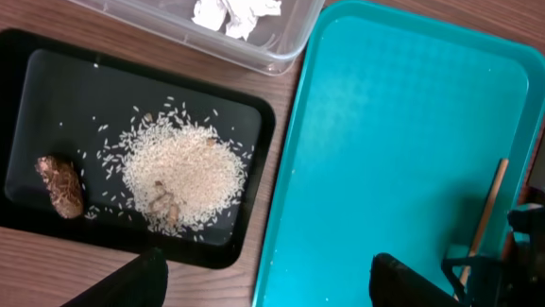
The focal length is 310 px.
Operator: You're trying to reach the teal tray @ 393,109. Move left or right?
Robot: right
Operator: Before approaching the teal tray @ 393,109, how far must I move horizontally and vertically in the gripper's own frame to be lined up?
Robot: right: 14.6 cm, down: 3.7 cm
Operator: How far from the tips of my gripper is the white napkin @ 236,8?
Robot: about 26.9 cm
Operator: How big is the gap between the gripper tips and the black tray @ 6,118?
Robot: about 34.6 cm
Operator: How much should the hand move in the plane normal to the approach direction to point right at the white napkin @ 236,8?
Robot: left: 3.3 cm, up: 7.1 cm
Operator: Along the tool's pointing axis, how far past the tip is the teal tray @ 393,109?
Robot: about 28.2 cm
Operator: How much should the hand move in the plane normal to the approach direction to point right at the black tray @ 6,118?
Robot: left: 26.6 cm, down: 2.8 cm
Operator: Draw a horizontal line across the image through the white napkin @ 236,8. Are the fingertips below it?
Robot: yes
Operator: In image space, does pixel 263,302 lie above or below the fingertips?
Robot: below
